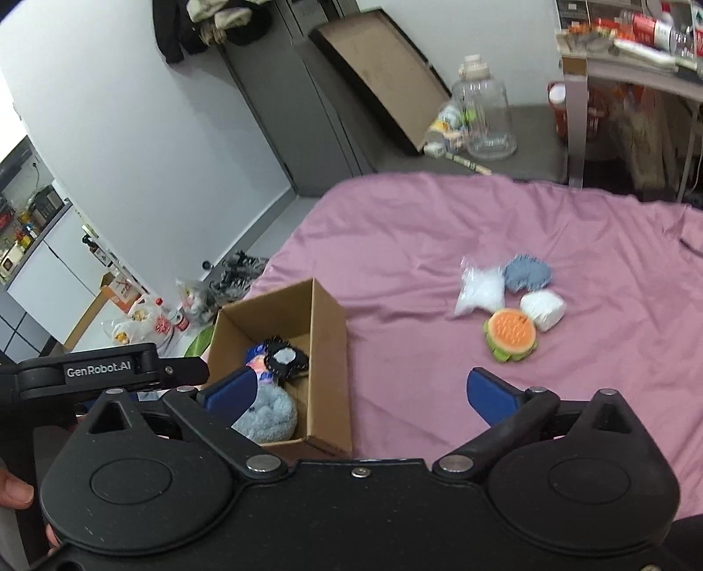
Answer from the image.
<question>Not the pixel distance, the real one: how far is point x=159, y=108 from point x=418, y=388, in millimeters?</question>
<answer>1437</answer>
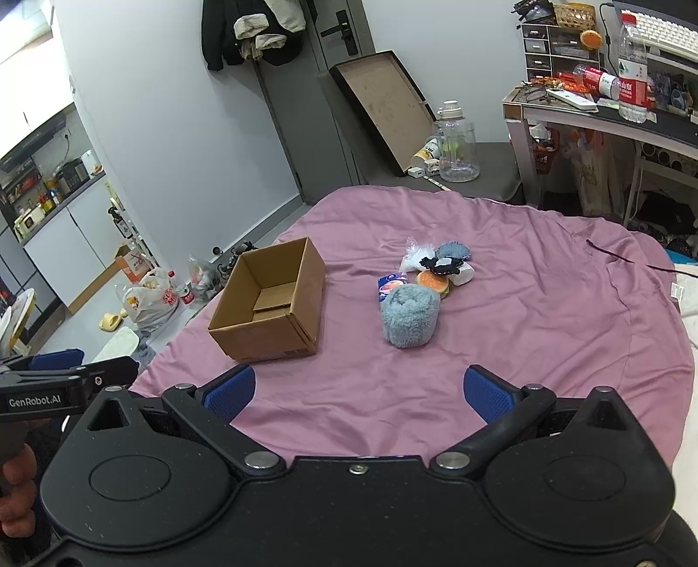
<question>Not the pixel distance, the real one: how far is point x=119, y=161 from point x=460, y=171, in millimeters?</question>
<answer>1392</answer>
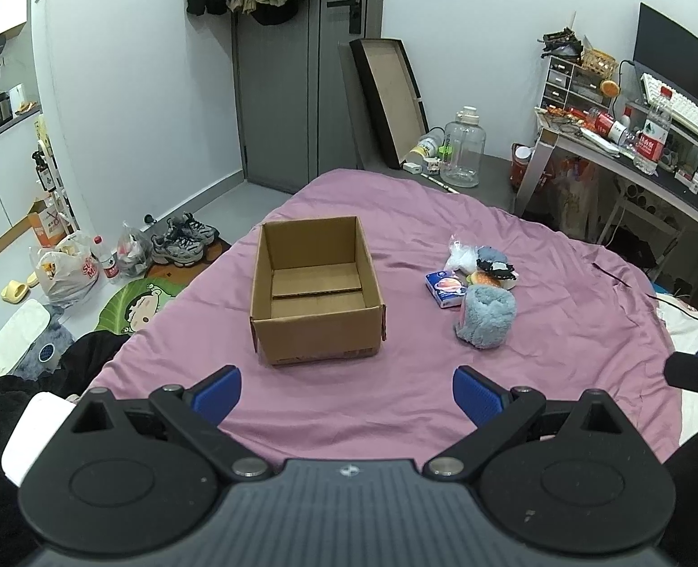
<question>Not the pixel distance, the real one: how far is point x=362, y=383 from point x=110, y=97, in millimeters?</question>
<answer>1359</answer>
